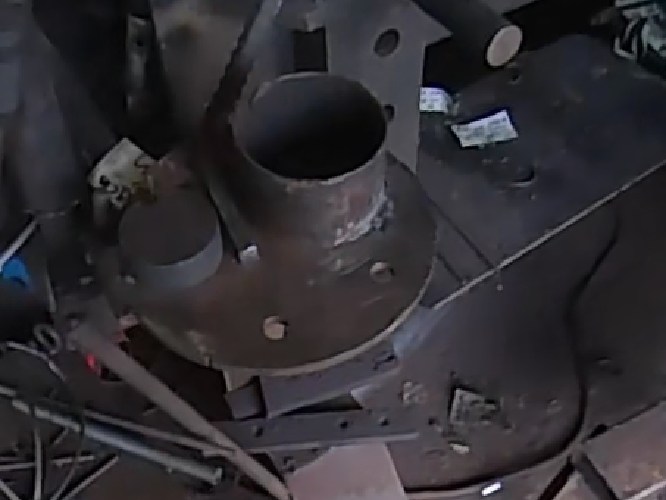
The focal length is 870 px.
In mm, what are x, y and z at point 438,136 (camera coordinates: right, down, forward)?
(172, -185, 1420)

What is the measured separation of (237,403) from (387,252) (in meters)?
0.66

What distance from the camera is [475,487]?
1.46 m

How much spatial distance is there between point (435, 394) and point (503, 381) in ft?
0.44

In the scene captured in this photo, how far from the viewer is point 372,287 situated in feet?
2.11

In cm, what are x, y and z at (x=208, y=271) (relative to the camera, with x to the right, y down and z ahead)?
(-9.2, 1.6, 64.5)

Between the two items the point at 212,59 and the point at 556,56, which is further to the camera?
the point at 556,56

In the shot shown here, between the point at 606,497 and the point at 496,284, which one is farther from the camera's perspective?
the point at 496,284

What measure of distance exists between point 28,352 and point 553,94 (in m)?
0.95

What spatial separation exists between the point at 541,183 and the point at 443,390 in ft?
1.43

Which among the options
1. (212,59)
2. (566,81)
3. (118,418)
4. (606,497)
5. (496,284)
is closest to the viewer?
(212,59)

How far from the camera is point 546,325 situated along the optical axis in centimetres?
169.1

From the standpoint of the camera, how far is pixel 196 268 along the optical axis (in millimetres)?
645

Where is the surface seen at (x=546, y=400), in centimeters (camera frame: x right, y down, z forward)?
(37.5, 26.5, 153.5)

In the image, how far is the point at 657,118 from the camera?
1443mm

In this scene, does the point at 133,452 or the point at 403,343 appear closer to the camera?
the point at 133,452

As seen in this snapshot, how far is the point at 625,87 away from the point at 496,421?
61.3 cm

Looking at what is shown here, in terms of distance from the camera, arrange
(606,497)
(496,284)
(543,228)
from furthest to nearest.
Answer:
(496,284) > (543,228) > (606,497)

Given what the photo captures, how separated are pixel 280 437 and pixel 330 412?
0.08m

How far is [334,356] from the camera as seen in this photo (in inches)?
24.17

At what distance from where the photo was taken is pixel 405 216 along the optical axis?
67.3 centimetres

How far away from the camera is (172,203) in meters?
0.65

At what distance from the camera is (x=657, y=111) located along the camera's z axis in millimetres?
1450
